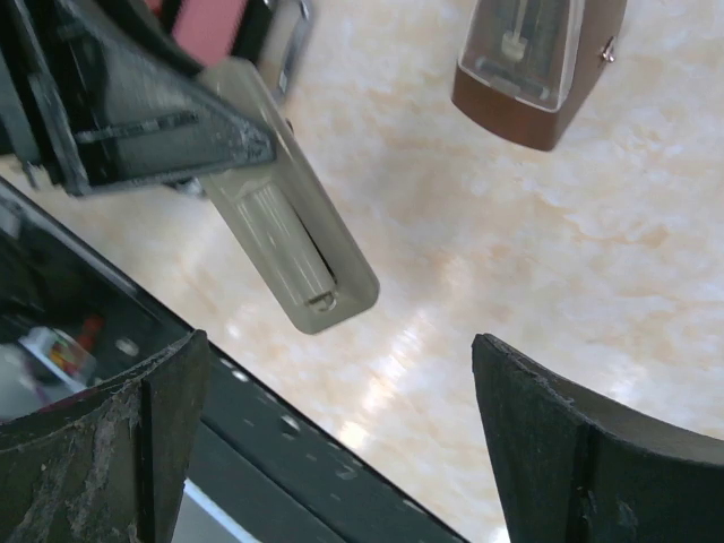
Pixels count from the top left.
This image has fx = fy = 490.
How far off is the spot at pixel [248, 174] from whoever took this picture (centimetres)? 22.0 centimetres
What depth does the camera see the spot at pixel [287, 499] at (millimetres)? 425 millimetres
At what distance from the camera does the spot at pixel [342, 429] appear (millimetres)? 422 millimetres
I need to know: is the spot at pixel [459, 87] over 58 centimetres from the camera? no
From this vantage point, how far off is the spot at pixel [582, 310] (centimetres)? 37.7 centimetres
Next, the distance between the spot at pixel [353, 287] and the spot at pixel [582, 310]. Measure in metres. 0.222 metres
